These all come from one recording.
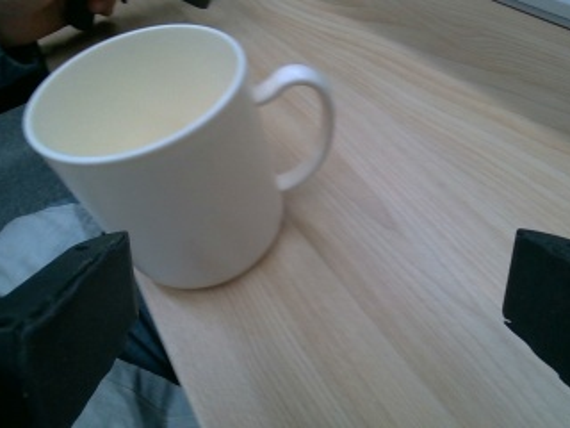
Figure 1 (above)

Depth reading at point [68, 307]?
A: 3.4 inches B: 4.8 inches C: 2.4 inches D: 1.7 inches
C
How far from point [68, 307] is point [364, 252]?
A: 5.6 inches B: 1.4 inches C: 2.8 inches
A
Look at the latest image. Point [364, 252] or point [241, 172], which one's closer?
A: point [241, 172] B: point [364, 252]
A
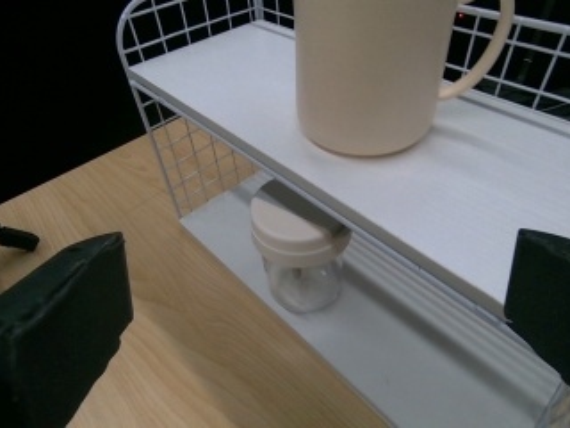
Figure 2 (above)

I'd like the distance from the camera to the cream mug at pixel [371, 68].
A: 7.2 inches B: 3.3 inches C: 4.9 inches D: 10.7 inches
A
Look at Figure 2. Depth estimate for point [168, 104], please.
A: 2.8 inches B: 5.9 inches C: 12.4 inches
C
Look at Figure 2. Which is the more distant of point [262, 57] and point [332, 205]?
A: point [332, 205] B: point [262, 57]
B
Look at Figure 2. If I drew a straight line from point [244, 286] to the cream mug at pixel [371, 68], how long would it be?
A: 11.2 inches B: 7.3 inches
A
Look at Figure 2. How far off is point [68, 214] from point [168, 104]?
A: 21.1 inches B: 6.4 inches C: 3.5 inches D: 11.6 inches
D
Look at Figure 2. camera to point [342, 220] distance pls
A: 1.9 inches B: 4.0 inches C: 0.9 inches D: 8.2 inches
D
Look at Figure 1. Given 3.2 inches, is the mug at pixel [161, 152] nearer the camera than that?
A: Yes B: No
B
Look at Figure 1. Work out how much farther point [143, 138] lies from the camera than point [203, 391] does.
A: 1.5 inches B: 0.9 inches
A
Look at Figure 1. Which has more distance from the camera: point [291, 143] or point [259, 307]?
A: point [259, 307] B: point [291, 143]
B
